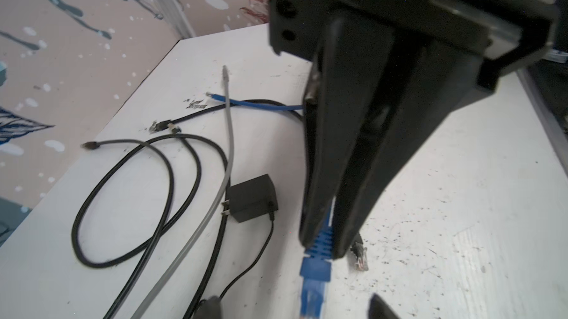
> Seen from in front of a backlit sign showing this photo, does the black power adapter appear to the right or left of the loose plug?
left
> Moving rightward in the image from the black power adapter, is the gripper heading toward or away from the loose plug?
toward
> If a gradient fades the image to black at its top edge, which of the loose plug or the black power adapter would be dimmed more?
the black power adapter
